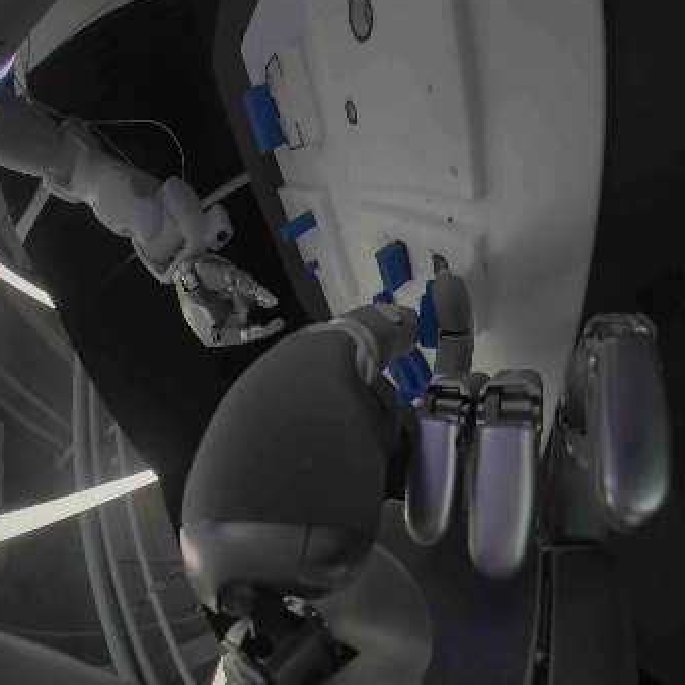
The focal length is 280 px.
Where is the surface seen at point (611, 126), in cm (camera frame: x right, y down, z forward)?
(8.2, -5.8, 4.9)

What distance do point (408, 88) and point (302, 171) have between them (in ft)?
0.690

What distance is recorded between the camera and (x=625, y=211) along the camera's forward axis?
0.057m

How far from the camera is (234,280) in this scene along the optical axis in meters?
0.392

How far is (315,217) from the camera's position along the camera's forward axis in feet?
0.943

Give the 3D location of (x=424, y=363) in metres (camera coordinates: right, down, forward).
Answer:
(0.073, 0.015, 0.239)

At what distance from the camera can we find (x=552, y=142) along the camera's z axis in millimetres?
67

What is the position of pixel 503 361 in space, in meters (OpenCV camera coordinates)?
(0.095, 0.009, 0.146)

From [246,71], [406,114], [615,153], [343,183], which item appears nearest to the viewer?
[615,153]

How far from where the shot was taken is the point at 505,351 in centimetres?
14.0

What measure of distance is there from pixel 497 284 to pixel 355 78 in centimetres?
12.2

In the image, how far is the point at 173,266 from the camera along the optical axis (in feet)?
1.215

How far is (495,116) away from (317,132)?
164mm

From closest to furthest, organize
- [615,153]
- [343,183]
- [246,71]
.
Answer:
[615,153] → [343,183] → [246,71]

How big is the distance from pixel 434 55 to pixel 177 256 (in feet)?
1.318

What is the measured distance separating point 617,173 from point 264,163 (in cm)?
50.8

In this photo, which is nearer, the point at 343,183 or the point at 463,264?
the point at 463,264

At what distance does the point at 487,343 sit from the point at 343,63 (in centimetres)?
16.2

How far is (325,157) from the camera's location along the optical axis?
230 mm

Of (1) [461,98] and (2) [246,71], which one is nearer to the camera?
(1) [461,98]

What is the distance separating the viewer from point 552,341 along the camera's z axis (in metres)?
0.106

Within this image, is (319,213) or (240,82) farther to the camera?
(240,82)

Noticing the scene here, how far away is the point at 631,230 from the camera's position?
0.057m
